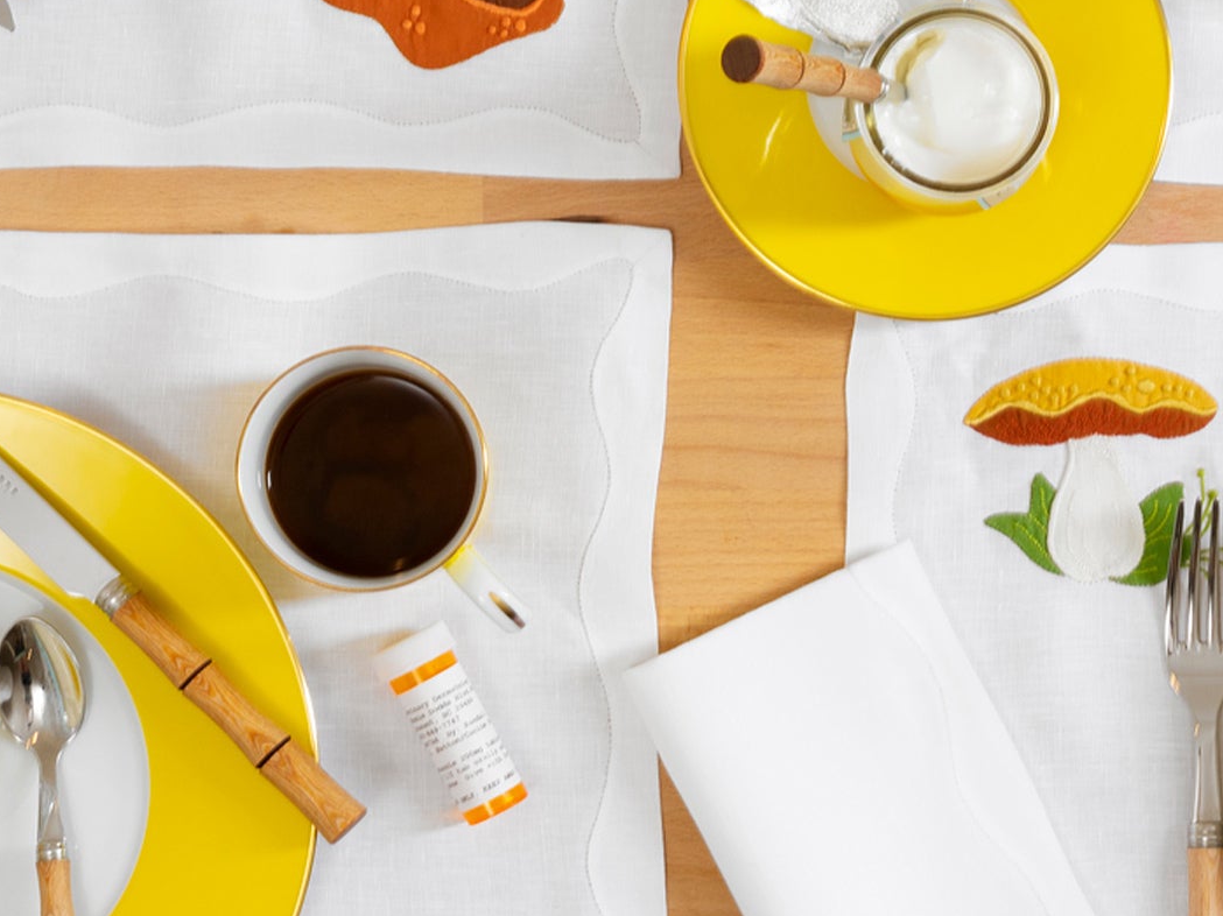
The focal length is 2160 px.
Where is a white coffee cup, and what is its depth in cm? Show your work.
Location: (443, 557)
Edges: (266, 389), (525, 615)
Size in pixels = sqrt((525 - 266)**2 + (615 - 389)**2) = 344 px
Actual size ~ 10.9 cm
Distance from the camera = focal length * actual size / size in pixels = 2160 * 10.9 / 344 = 68.4 cm
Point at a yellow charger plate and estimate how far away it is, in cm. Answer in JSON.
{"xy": [947, 242], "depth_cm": 69.6}
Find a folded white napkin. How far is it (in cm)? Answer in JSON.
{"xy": [909, 902], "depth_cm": 69.8}
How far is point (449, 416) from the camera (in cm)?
69.5
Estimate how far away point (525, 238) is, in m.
0.718
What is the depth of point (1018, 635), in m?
0.720
